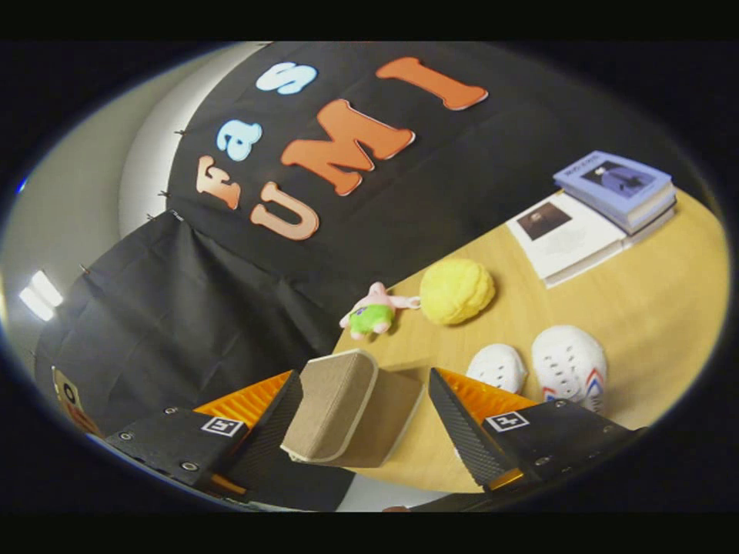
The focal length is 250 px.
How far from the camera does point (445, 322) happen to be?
1.479 feet

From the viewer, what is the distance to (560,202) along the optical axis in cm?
42.1

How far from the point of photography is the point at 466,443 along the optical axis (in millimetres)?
80

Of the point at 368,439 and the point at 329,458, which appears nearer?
the point at 329,458

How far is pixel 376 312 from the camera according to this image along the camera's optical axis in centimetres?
65.4

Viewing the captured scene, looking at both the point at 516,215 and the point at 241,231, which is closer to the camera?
the point at 516,215

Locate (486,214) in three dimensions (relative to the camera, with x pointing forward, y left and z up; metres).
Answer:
(0.707, -0.366, 0.227)

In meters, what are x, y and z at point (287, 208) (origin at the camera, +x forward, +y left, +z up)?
(0.894, 0.310, 0.304)

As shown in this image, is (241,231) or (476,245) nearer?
(476,245)

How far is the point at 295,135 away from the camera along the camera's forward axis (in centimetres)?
67.2

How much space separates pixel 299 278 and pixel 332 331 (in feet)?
1.192

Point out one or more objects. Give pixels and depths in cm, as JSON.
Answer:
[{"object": "yellow ball", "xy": [456, 291], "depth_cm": 42.5}, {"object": "small plush toy", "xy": [374, 312], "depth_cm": 65.6}, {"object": "storage box", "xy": [342, 408], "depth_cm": 30.5}]

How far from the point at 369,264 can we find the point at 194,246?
855mm

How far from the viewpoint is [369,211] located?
2.728 feet

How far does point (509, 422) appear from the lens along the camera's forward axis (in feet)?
0.235

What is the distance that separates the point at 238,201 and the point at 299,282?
1.750ft

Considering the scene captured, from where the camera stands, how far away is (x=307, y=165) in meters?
0.748

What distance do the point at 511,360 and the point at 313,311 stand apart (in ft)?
3.641
